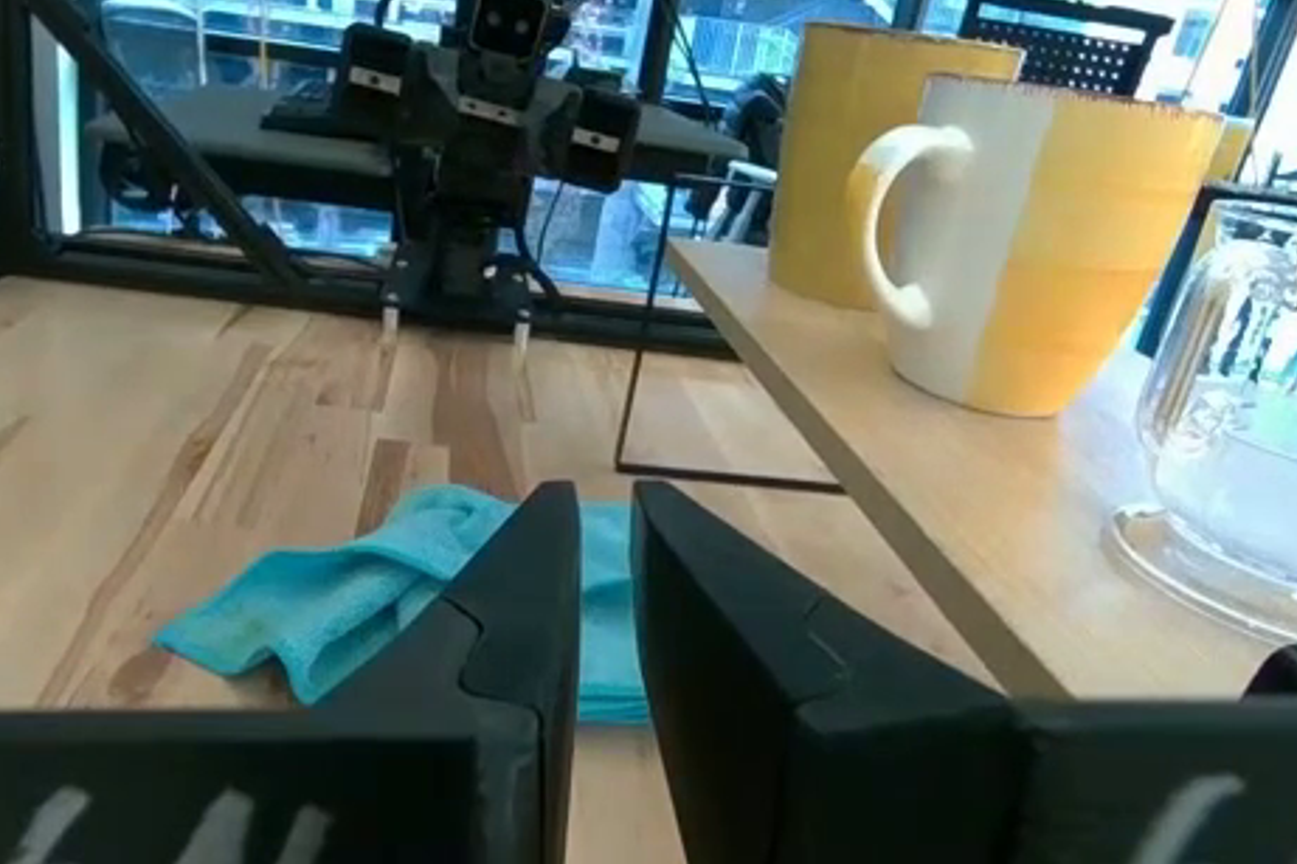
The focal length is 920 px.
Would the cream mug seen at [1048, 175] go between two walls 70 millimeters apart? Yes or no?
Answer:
No.
